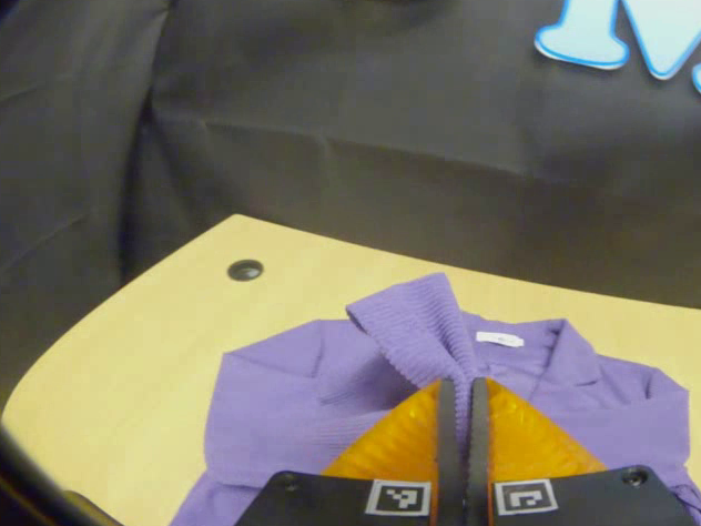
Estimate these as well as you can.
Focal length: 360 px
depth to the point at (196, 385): 33.6 centimetres
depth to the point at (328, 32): 45.7 centimetres
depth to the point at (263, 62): 53.0 centimetres
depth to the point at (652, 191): 34.3 centimetres
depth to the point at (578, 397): 28.3 centimetres
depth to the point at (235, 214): 70.7 centimetres
